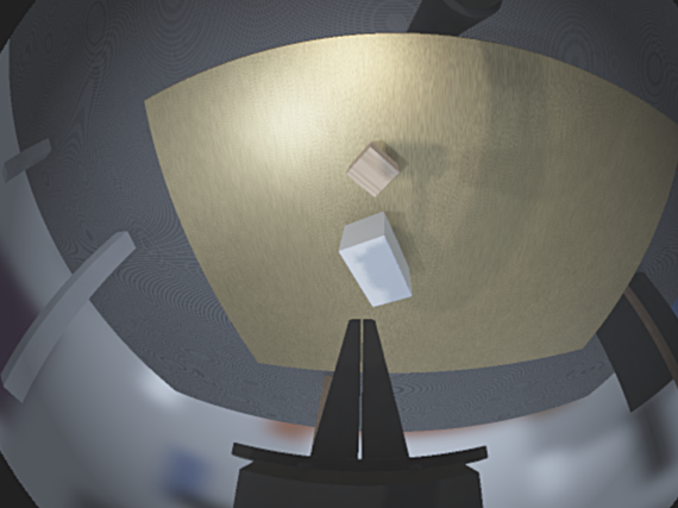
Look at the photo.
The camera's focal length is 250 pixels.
Am I to the right of the box near (376, 259), meaning I should slide left? Return a boolean.
false
How far should you strafe to line up with the block near (372, 169)? [m] Leave out the unit. Count right as positive.
0.013
Exercise: find the lateral displacement from the fingertips to the point at (520, 238). [m] Leave out the unit. Use signs: + is right.
0.283
Are the gripper and the point at (426, 208) aligned to within 0.05 m? Return a boolean.
false
Gripper needs to go left or right to reach the point at (300, 68)?
left
How far is it, along the gripper's heading, from the fingertips to the block near (372, 169)? [m] Leave out the unit.
0.224
